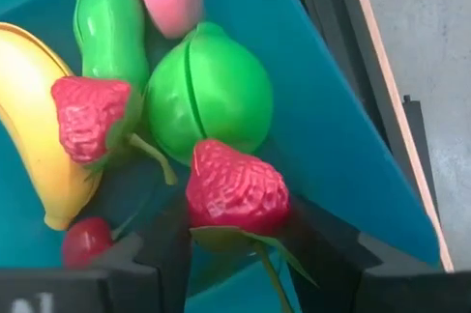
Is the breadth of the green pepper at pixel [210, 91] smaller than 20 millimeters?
No

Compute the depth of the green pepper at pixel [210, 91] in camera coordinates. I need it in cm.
9.7 centimeters

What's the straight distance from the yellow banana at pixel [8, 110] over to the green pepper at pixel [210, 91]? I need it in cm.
7.5 centimeters

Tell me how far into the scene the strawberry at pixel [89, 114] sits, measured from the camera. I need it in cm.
9.9 centimeters

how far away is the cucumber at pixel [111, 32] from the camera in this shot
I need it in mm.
118 millimeters

